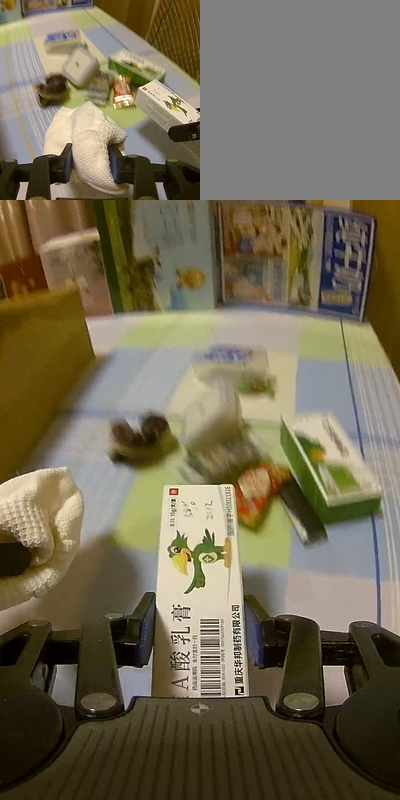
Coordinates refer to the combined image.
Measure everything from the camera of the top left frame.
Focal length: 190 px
Query: Would you mind estimating how wide the red packet at (x=122, y=93) is?
Result: around 1.4 in
Query: how far the green box at (x=134, y=68) from the white waffle-weave cloth at (x=90, y=134)
Result: around 10.1 in
